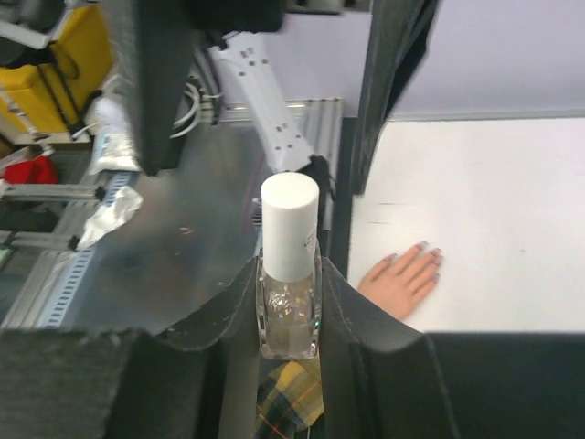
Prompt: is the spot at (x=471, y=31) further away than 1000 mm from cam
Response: No

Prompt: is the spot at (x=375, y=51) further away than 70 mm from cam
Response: Yes

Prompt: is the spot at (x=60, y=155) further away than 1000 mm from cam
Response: Yes

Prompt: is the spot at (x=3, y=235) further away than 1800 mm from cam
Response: No

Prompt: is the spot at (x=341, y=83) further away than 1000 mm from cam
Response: No

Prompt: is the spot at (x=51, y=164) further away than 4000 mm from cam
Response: No

